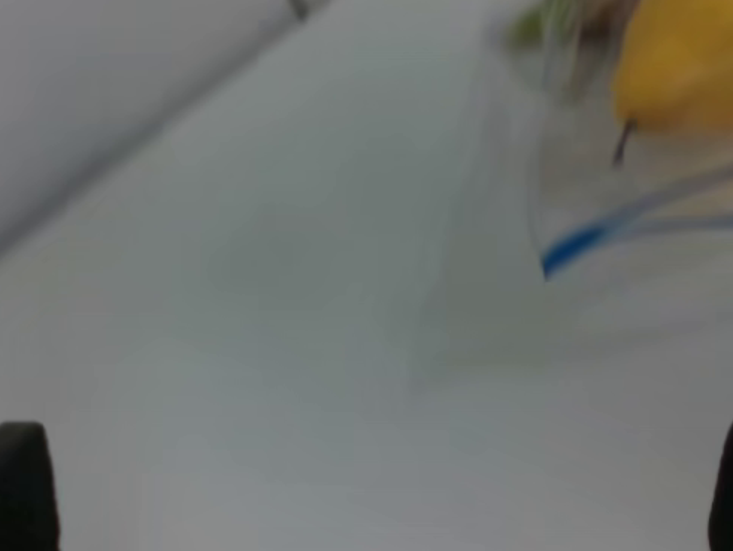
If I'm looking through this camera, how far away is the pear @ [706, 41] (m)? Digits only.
0.376

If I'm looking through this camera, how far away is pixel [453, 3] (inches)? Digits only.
19.0

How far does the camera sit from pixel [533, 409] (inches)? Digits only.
14.8

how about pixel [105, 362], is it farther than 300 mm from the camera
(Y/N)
Y

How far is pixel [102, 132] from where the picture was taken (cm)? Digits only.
54.2

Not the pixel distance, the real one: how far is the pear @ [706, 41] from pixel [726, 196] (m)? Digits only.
0.064

